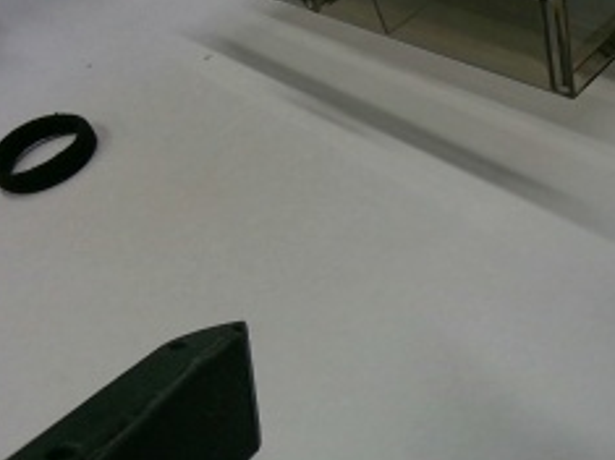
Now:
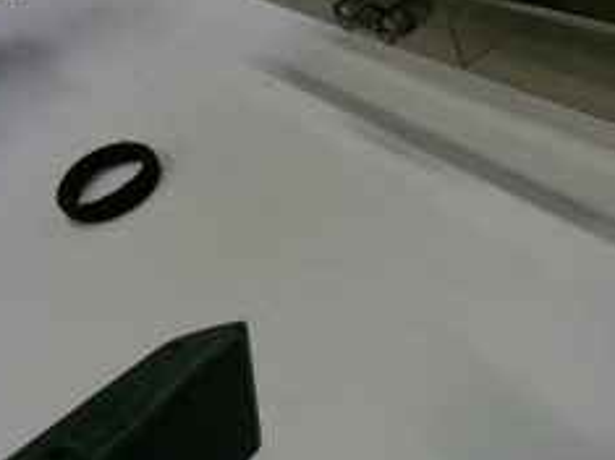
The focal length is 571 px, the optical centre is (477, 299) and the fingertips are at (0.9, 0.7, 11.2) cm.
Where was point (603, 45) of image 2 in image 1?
[513, 12]
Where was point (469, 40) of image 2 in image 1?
[391, 9]
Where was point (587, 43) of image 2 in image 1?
[500, 10]
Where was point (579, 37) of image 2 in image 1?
[492, 5]
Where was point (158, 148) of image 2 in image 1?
[93, 120]
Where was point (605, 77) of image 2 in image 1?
[518, 42]
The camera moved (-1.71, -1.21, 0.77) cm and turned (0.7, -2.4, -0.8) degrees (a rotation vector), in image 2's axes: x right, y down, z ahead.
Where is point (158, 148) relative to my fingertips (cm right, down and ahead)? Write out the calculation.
In image 1: (93, 120)
Lens distortion: small
With the camera's turn undone = (93, 120) rotated by (-0.7, 2.4, 0.8) degrees = (131, 127)
Parallax in x = 131 - 158 = -27 px
Pixels from centre = 131 - 477 = -346 px
Depth = (focal length * move right - pixels from centre * move ahead) / parallax = (571 * (-1.71) - (-346) * 0.77) / (-27) = (-976.41 - (-266.42)) / (-27) = -709.99 / (-27) = 26.3 cm
Right of the camera ~ -14.9 cm
Down from the camera ~ -7.1 cm
From the fingertips = (right, down, depth) - fingertips = (-14.9, -7.1, 26.3) - (0.9, 0.7, 11.2) = (-15.8, -7.8, 15.1) cm
Is that point where the fingertips would close? no
